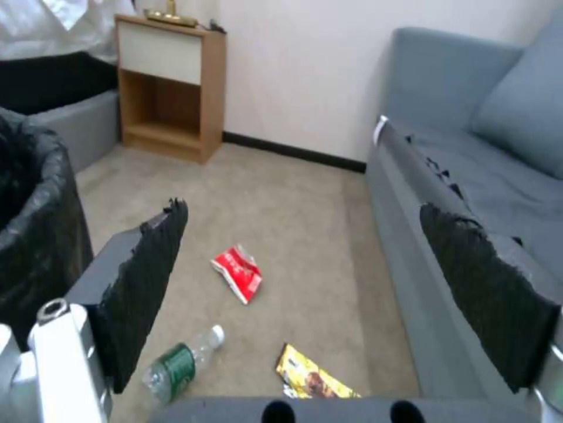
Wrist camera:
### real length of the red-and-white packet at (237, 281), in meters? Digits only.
0.151

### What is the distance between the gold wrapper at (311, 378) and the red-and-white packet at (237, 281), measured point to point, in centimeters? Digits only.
28.3

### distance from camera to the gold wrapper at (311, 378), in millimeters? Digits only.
587

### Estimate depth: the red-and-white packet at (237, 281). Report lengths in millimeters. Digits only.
772

